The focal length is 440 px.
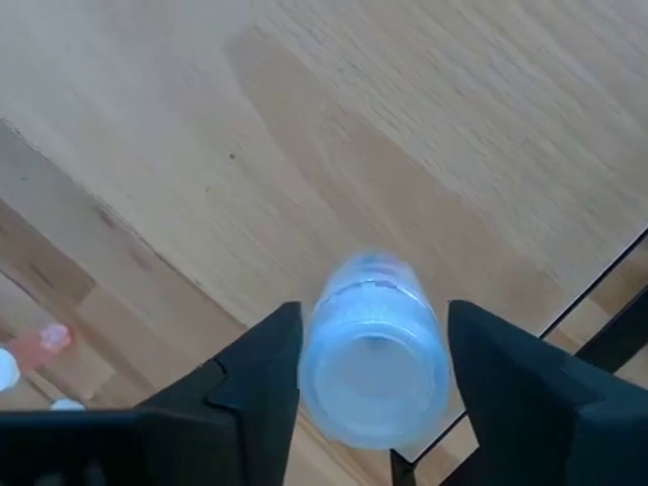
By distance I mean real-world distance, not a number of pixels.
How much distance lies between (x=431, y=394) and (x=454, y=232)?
0.232 feet

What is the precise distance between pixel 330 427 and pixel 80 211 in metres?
0.288

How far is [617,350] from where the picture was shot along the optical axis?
0.359ft

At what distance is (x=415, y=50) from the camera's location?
13.6cm

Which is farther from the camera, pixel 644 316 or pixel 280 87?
pixel 280 87

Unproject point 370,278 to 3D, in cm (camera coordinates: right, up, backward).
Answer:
(1.1, -0.9, -10.6)

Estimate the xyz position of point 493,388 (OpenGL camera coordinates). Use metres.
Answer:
(0.032, -0.028, -0.081)

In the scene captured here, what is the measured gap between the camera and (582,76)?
0.132 metres

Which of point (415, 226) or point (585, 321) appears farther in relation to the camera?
point (585, 321)

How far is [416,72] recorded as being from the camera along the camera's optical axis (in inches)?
5.39

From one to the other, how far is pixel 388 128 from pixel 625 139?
7.5cm

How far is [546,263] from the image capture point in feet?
0.467

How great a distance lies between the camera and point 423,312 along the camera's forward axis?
0.091 meters

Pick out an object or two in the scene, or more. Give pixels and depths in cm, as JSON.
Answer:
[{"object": "pale blue medicine bottle", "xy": [371, 365], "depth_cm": 8.7}]

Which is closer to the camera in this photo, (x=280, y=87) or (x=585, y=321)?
(x=280, y=87)

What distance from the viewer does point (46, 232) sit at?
316mm

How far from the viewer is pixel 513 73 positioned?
134mm
